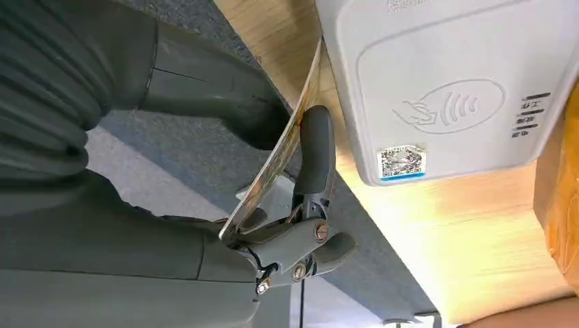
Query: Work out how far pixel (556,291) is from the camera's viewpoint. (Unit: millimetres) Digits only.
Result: 359
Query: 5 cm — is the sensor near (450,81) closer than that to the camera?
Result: Nope
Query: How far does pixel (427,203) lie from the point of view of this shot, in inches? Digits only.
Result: 8.9
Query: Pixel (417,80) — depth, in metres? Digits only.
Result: 0.116
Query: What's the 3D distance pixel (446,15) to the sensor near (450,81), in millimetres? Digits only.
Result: 27
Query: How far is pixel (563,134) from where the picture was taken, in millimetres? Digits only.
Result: 129
